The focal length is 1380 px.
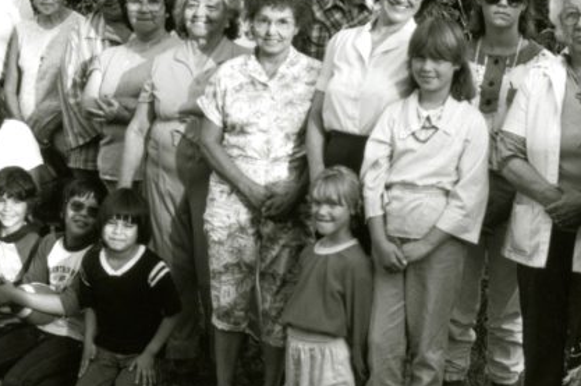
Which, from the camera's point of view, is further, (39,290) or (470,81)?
(39,290)

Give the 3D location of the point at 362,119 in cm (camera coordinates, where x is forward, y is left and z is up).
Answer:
(508, -27, 27)

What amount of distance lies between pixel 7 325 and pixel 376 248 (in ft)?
6.56

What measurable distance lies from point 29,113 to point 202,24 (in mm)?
1494

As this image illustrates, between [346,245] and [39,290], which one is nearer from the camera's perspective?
[346,245]

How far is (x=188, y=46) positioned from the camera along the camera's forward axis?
18.7 ft

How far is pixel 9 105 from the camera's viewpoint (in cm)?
674

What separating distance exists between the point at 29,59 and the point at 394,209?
2.58 meters

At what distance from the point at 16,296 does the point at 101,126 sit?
0.85 m

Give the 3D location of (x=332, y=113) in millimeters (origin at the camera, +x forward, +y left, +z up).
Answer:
(5139, -156, 297)

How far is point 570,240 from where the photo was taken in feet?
15.2

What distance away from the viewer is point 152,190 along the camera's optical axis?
227 inches

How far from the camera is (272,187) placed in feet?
17.4

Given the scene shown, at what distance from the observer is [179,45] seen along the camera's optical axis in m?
5.82

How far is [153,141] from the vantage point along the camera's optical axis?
570 centimetres

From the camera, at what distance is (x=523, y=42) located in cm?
504

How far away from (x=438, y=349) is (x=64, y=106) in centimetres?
237

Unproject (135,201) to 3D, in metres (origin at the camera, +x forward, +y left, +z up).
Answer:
(5.57, 0.63, -0.03)

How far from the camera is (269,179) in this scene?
5.29m

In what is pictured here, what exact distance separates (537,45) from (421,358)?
1206 mm
